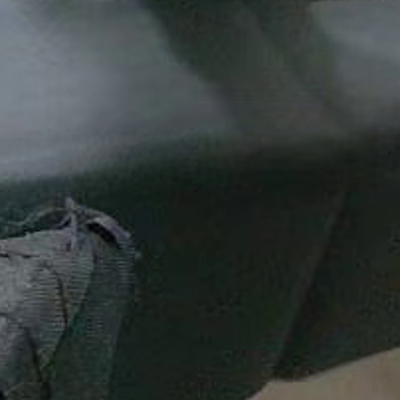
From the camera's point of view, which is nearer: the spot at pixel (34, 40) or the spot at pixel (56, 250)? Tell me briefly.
The spot at pixel (56, 250).

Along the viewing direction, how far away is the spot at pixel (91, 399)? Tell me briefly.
Its depth is about 88 millimetres.

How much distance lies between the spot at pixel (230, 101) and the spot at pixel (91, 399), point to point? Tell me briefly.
Somewhere around 123 millimetres.

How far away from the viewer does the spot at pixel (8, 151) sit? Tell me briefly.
The spot at pixel (8, 151) sits about 177 millimetres away.

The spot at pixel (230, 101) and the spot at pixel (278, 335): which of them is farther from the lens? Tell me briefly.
It's the spot at pixel (278, 335).

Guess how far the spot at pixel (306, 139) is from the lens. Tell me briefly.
The depth is 198 millimetres.

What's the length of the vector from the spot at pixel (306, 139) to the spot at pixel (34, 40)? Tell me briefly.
I get 70 millimetres.

